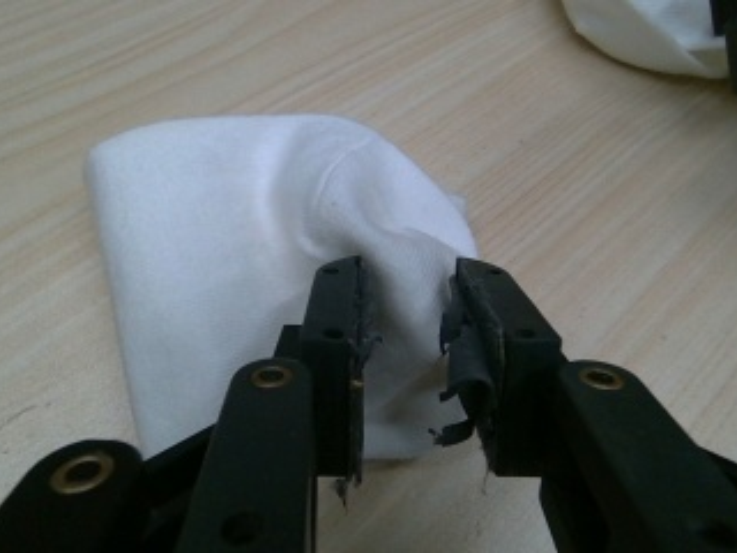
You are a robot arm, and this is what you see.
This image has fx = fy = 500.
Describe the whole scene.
A piece of fabric, folded or bunched up, lies on a surface with a light wood grain. Two robot fingers with torn, worn pads reach in from the bottom, and part of another pale item shows in the top right corner.
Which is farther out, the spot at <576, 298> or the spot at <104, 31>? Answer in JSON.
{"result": "spot at <104, 31>"}
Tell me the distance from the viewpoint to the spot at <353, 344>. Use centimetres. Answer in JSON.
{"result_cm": 7.1}
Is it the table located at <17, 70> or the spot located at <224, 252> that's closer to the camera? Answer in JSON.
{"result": "spot located at <224, 252>"}
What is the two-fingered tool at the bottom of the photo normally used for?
It is used for picking up and holding things.
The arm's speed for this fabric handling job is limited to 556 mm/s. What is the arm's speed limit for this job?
556 mm/s
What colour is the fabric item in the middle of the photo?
The fabric item is white.
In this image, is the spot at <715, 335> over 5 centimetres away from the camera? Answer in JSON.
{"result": true}
